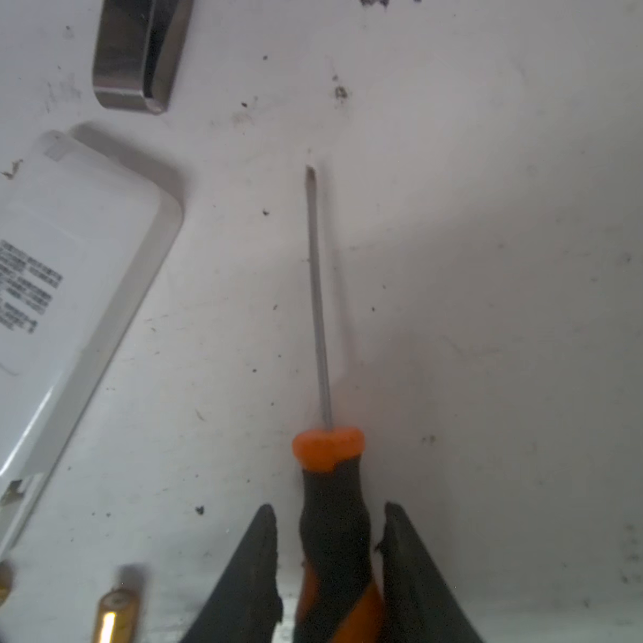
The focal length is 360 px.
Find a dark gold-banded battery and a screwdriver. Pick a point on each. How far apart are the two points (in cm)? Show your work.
Dark gold-banded battery: at (119, 604), depth ~ 10.9 cm
Screwdriver: at (340, 610), depth ~ 8.2 cm
Offset in the image plane ~ 6.8 cm
Depth offset = 10.9 - 8.2 = 2.7 cm
Total distance = sqrt(offset in the image plane**2 + depth offset**2) = sqrt(6.8**2 + 2.7**2) = 7.3 cm
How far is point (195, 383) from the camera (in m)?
0.116
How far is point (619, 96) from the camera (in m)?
0.108
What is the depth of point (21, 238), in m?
0.112
